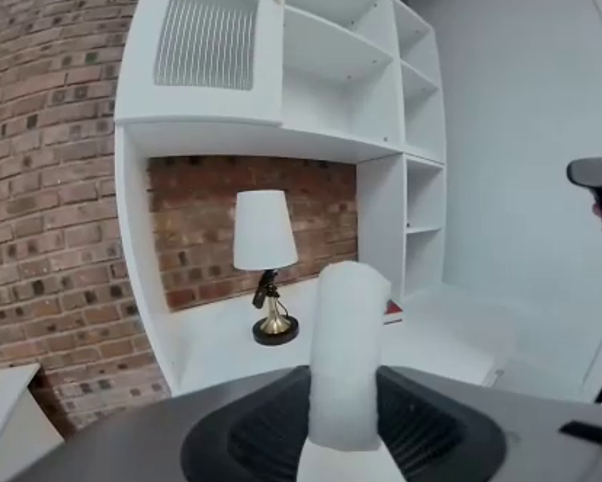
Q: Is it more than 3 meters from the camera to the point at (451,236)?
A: no
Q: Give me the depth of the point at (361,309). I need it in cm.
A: 9.6 centimeters
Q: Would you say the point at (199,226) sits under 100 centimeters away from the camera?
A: yes
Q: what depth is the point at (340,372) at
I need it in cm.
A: 8.8 centimeters
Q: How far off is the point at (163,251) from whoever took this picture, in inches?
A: 25.2 inches
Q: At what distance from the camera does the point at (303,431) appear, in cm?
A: 8.3 centimeters
